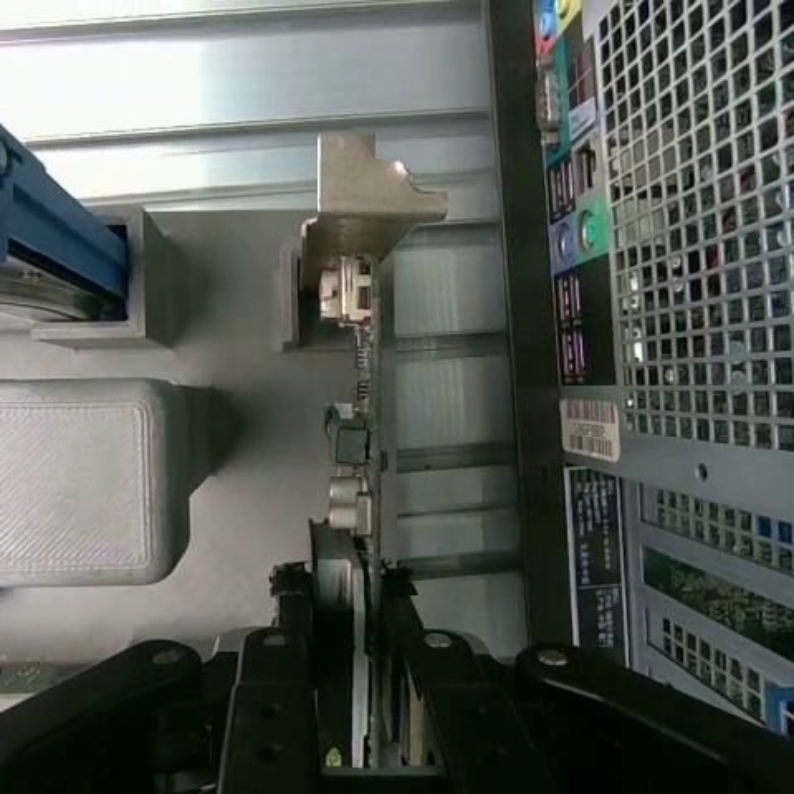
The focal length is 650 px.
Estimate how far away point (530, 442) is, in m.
0.219
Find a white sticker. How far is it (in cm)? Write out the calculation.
Location: (589, 427)
Edge pixels: (590, 399), (590, 455)
Apparent size = 455 - 399 = 56 px
True size ≈ 1.7 cm
Depth = focal length * true size / apparent size = 650 * 1.7 / 56 = 19.7 cm
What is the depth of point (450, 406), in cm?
23.4
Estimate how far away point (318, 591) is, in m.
0.148
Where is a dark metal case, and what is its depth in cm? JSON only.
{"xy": [515, 331], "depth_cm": 21.7}
